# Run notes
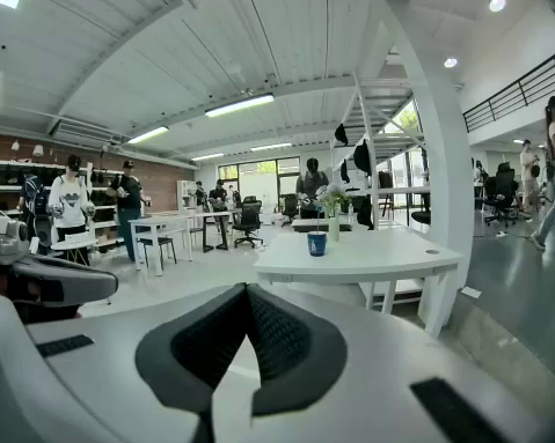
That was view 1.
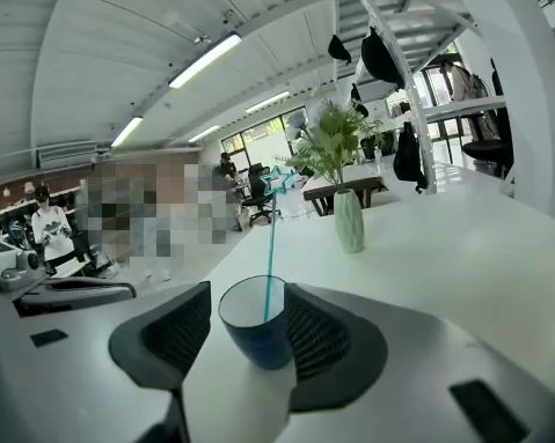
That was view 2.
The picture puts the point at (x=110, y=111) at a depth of 205 cm.
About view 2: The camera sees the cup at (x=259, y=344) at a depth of 15 cm.
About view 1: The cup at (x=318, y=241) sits 75 cm from the camera.
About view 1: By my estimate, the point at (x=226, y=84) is 243 cm from the camera.
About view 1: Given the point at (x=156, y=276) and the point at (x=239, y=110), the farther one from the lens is the point at (x=239, y=110).
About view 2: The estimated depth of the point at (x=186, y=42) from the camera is 148 cm.
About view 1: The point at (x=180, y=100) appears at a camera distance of 265 cm.
